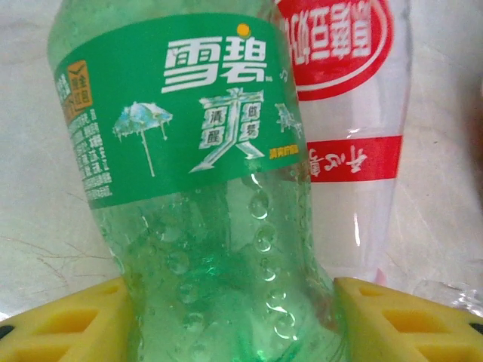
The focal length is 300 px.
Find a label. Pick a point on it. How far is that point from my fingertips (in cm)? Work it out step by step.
Where the fingertips would meet: pixel (239, 294), depth ≈ 9.3 cm
Label: pixel (185, 108), depth ≈ 5.9 cm
Ahead = object depth − fingertip depth = 5.9 − 9.3 = -3.4 cm
Right of the fingertips ≈ -1.1 cm
Down from the fingertips ≈ -5.0 cm
Total distance = √(ahead² + right² + down²) = √((-3.4)² + (-1.1)² + (-5.0)²) = 6.1 cm
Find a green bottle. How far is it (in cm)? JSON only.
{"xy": [176, 88], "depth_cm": 5.8}
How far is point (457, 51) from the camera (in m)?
0.17
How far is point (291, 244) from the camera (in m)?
0.07
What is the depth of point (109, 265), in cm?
11.0
